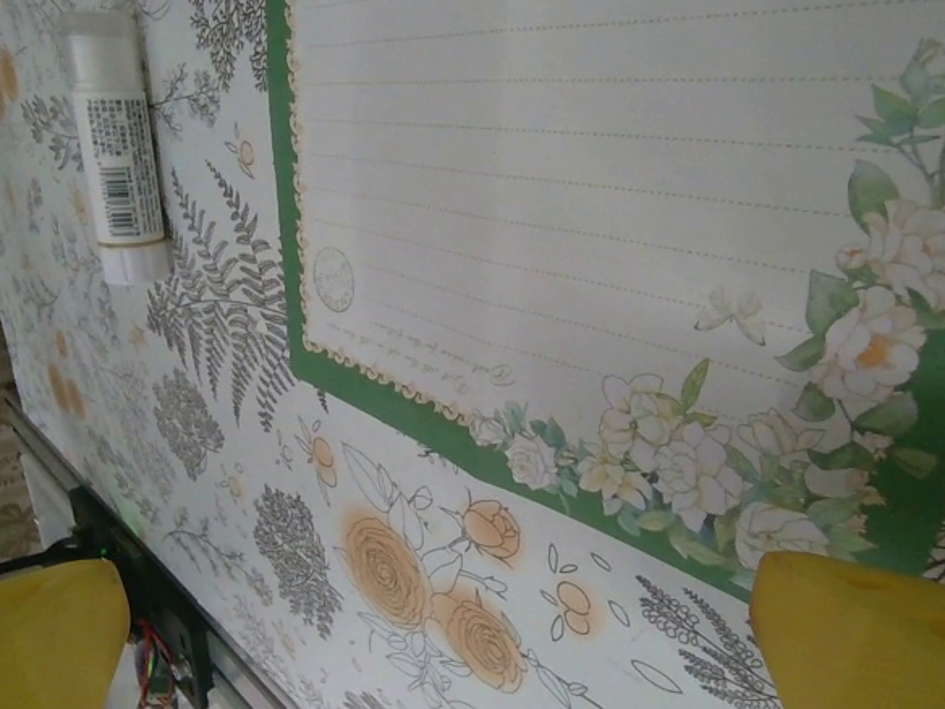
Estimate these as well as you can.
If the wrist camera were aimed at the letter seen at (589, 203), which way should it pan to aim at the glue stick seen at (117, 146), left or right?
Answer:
left
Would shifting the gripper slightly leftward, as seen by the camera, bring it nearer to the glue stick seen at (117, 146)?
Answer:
yes
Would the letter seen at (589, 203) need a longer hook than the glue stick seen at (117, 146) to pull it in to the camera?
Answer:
no
